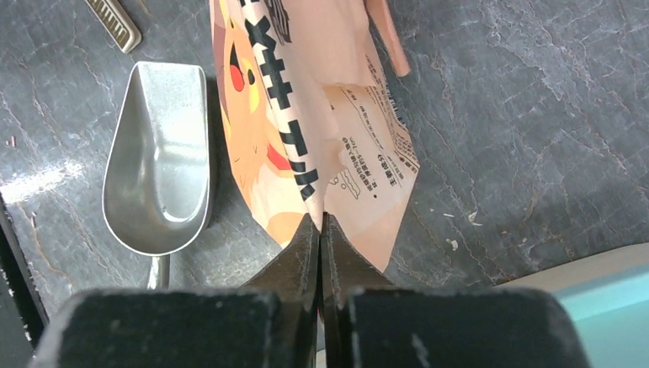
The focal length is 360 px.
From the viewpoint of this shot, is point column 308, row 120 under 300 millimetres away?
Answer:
Yes
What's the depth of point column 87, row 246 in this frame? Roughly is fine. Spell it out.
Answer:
Three hundred ten millimetres
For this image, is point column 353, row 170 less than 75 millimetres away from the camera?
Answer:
No
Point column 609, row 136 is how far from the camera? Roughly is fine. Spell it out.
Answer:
Two hundred fifty-nine millimetres
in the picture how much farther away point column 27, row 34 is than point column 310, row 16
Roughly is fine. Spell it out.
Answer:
One hundred fifty-five millimetres
